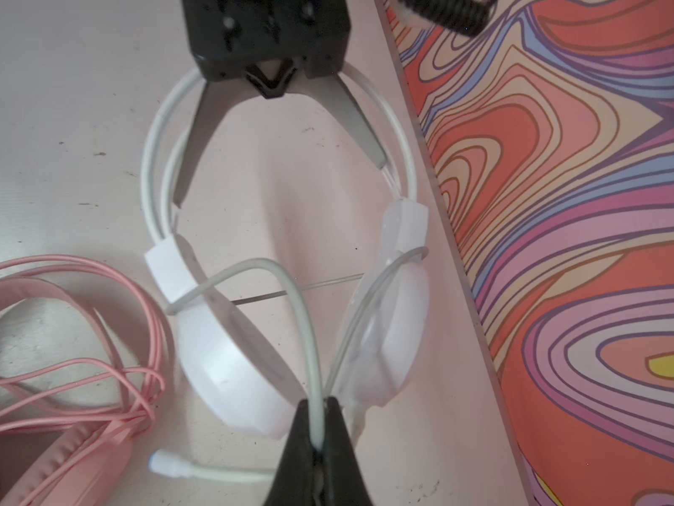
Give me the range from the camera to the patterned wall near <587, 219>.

Around 37.3 centimeters.

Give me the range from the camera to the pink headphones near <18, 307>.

Around 24.7 centimeters.

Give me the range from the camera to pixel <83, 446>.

Around 19.4 centimeters.

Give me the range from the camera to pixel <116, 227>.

Around 29.3 centimeters.

